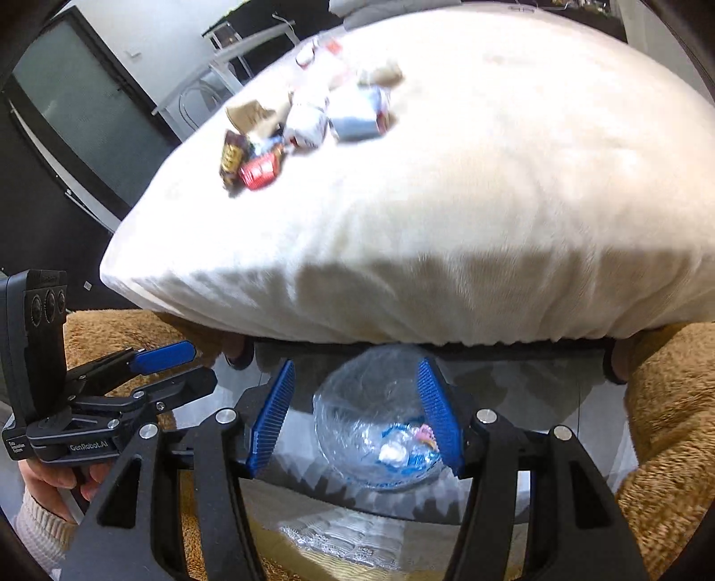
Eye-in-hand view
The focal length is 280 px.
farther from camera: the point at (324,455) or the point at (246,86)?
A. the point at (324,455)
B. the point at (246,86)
B. the point at (246,86)
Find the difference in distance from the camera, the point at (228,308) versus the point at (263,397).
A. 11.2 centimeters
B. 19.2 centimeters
B. 19.2 centimeters
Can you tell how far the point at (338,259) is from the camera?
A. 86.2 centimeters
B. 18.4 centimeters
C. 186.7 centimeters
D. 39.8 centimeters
B. 18.4 centimeters
